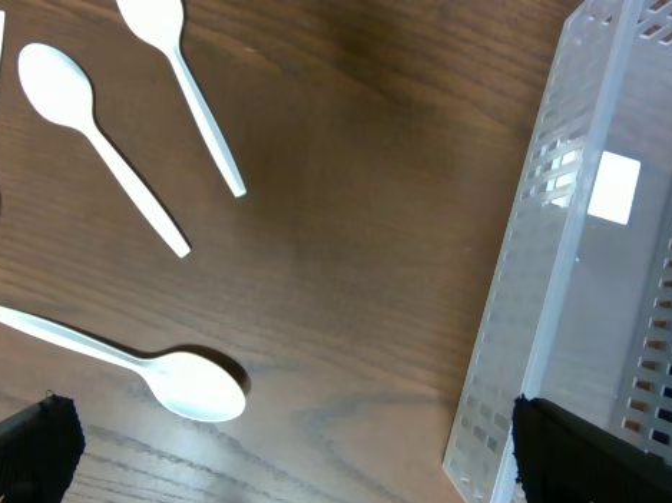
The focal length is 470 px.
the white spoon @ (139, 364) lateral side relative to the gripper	left
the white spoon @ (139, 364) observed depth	29 centimeters
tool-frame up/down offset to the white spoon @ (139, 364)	11 centimeters down
